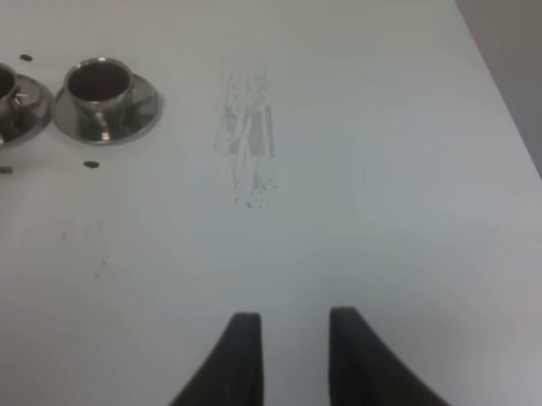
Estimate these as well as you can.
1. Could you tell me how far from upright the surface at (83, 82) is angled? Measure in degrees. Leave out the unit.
48
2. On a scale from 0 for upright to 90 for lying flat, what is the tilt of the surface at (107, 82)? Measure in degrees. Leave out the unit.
52
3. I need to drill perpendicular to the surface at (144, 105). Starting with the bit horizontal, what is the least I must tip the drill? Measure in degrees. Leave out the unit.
46
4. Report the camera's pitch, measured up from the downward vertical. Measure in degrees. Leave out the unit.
36
